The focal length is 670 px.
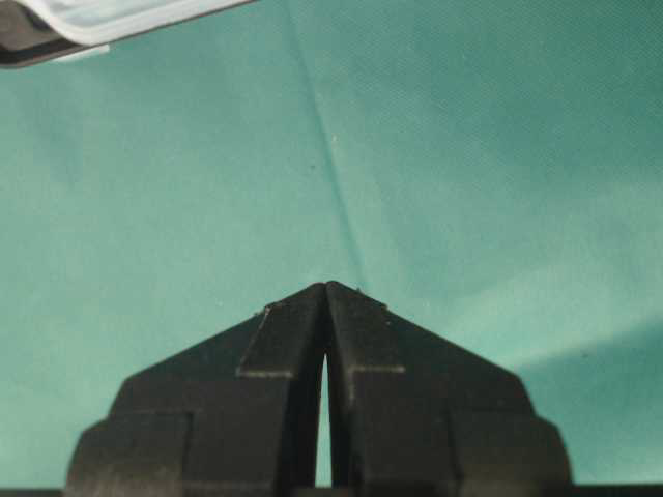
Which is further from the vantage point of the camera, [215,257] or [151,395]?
[215,257]

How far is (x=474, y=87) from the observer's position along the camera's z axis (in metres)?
0.292

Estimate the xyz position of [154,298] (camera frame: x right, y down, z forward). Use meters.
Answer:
(-0.077, 0.018, 0.300)

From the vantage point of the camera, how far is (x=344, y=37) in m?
0.283

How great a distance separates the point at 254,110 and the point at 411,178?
0.075 metres

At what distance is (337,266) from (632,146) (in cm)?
14.4

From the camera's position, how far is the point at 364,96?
0.289 metres

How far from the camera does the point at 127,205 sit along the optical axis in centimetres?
29.0

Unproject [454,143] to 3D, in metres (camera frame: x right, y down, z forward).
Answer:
(0.056, -0.051, 0.297)

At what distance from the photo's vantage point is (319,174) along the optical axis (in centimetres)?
29.4

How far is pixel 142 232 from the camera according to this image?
0.293 metres

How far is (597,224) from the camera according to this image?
0.310 meters

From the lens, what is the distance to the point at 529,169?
0.302m

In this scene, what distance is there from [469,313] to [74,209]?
0.600 feet

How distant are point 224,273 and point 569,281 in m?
0.160

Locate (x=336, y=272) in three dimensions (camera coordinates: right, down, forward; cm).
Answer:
(0.4, 0.7, 30.5)

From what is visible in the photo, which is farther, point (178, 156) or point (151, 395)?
point (178, 156)

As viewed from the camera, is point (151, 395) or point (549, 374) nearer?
point (151, 395)

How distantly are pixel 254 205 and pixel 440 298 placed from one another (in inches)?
3.77

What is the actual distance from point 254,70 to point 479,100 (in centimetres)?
9.8

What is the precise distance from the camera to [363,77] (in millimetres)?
287
